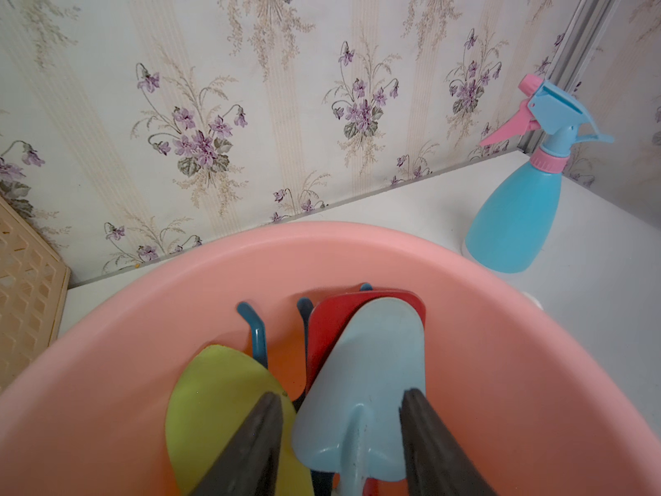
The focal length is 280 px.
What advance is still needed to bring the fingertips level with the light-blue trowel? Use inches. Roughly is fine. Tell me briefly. 1 in ahead.
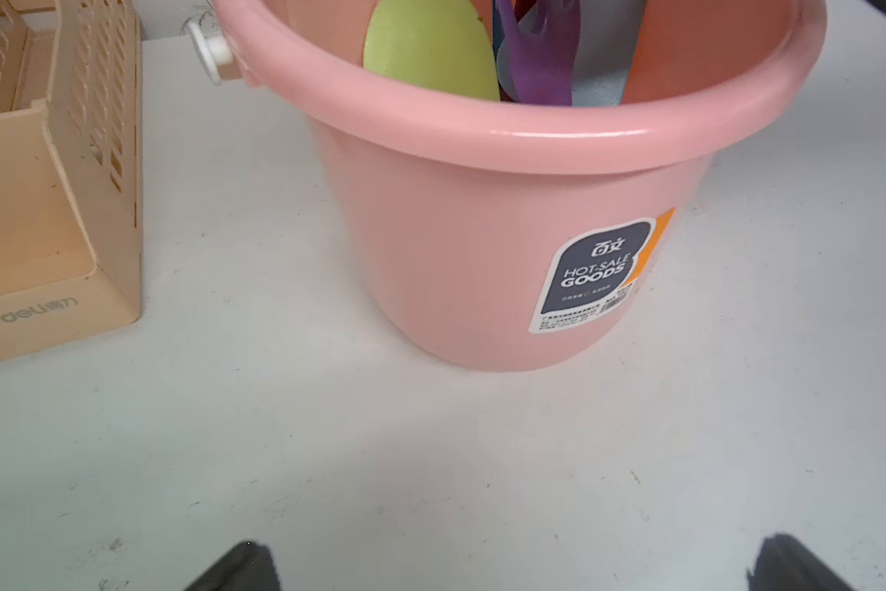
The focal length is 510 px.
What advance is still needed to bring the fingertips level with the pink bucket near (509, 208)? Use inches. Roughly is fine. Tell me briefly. 4 in ahead.
